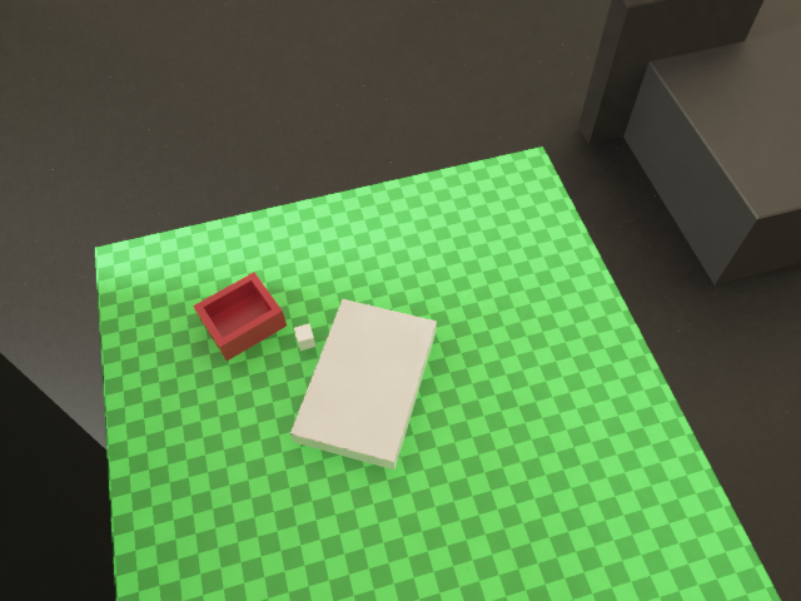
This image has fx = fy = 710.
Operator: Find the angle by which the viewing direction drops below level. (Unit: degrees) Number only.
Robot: 58
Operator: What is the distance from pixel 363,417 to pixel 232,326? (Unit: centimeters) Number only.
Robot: 20.4
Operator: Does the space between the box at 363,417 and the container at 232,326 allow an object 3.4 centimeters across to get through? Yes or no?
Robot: Yes
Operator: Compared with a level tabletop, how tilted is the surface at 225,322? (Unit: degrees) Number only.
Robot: 0
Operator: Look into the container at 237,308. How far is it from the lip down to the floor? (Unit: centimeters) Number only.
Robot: 2.7
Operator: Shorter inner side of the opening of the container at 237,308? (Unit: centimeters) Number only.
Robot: 5.0
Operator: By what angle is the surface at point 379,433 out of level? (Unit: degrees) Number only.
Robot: 0
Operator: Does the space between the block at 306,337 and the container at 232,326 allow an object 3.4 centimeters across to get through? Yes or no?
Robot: No
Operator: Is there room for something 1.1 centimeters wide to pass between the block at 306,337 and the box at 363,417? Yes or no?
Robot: Yes
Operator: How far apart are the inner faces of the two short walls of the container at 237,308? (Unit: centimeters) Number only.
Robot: 6.4
